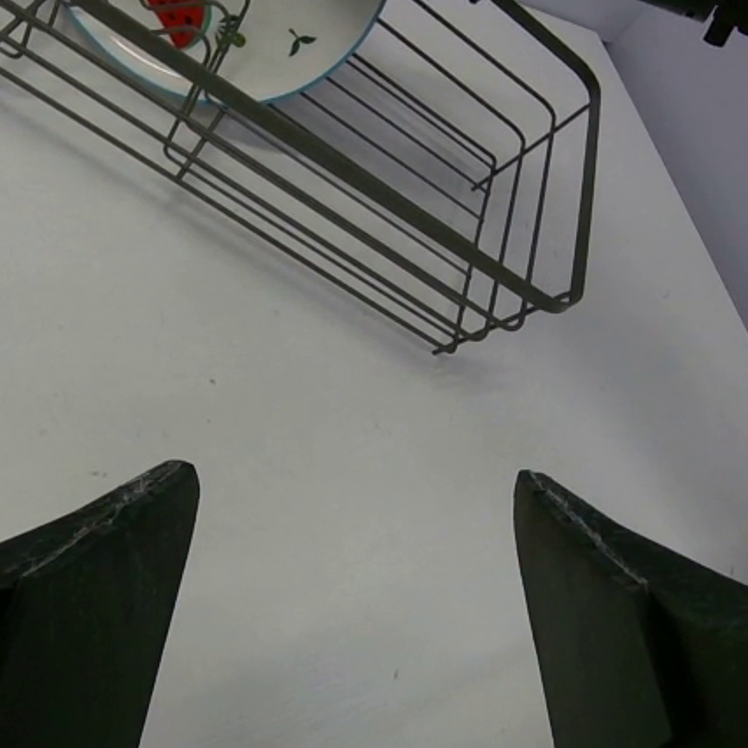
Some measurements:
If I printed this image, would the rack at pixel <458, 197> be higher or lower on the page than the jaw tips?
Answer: The rack at pixel <458, 197> is higher in the image.
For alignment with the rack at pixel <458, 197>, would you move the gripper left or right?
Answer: Confirmed: right.
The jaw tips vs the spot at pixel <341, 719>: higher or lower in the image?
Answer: In the image, the jaw tips appear higher than the spot at pixel <341, 719>.
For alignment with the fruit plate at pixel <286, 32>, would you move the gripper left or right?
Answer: Confirmed: left.
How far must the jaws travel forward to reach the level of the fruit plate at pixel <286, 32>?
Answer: About 33.3 centimeters along the axis.
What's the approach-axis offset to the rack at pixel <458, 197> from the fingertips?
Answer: About 38.8 centimeters, forward only.
